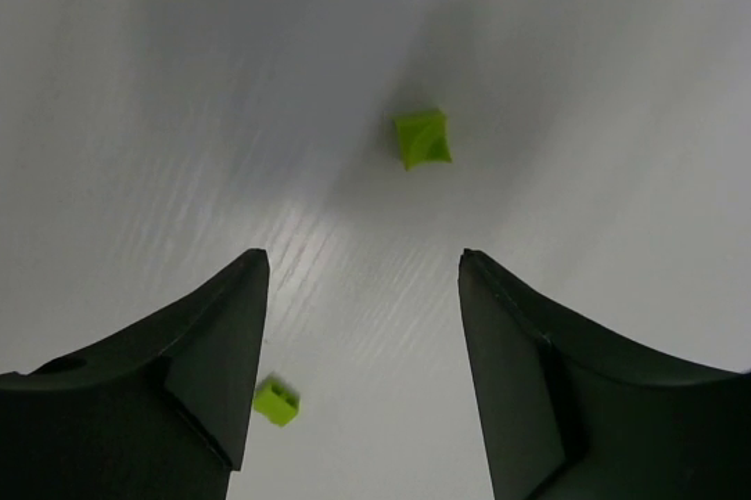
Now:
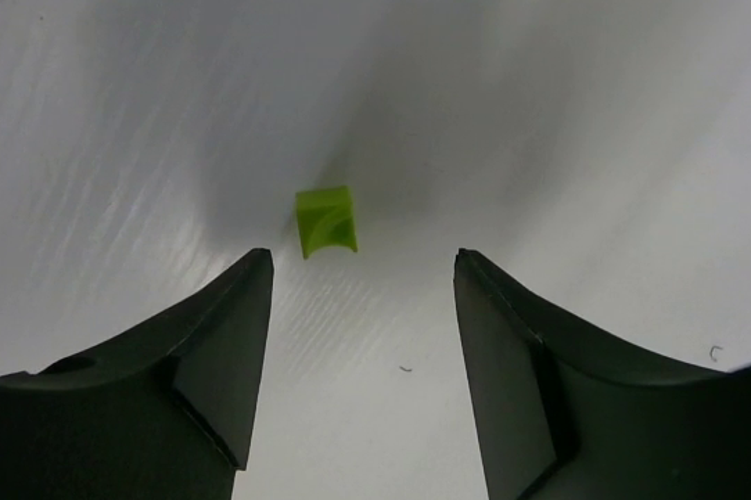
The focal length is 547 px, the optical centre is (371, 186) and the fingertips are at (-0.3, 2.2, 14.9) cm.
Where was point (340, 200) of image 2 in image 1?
[432, 117]
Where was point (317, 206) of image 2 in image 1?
[413, 123]
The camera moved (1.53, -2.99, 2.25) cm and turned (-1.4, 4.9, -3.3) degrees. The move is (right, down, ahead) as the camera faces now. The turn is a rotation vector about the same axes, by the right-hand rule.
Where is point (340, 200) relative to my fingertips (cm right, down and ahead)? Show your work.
Match in image 1: (432, 117)
Lens distortion: small
Corrected for the turn = (432, 117) rotated by (1.4, -4.9, 3.3) degrees = (389, 106)
Shift in y = 106 - 200 = -94 px
Pixels from centre = 106 - 186 = -80 px
Depth = (focal length * move down - pixels from centre * move ahead) / shift = (547 * (-2.99) - (-80) * 2.25) / (-94) = (-1635.53 - (-180)) / (-94) = -1455.53 / (-94) = 15.5 cm
Right of the camera = (x - centre x) * depth / focal length = (340 - 371) * 15.5 / 547 = -0.9 cm
Down from the camera = (y - centre y) * depth / focal length = (200 - 186) * 15.5 / 547 = 0.4 cm
From the fingertips = (right, down, depth) - fingertips = (-0.9, 0.4, 15.5) - (-0.3, 2.2, 14.9) = (-0.6, -1.8, 0.6) cm
Would the fingertips close on that exact spot? no
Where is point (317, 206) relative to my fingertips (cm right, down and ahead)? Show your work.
Match in image 1: (413, 123)
Lens distortion: small
Corrected for the turn = (413, 123) rotated by (1.4, -4.9, 3.3) degrees = (370, 111)
Shift in y = 111 - 206 = -95 px
Pixels from centre = 111 - 186 = -75 px
Depth = (focal length * move down - pixels from centre * move ahead) / shift = (547 * (-2.99) - (-75) * 2.25) / (-95) = (-1635.53 - (-168.75)) / (-95) = -1466.78 / (-95) = 15.4 cm
Right of the camera = (x - centre x) * depth / focal length = (317 - 371) * 15.4 / 547 = -1.5 cm
Down from the camera = (y - centre y) * depth / focal length = (206 - 186) * 15.4 / 547 = 0.6 cm
From the fingertips = (right, down, depth) - fingertips = (-1.5, 0.6, 15.4) - (-0.3, 2.2, 14.9) = (-1.2, -1.6, 0.5) cm
Would the fingertips close on that exact spot? no
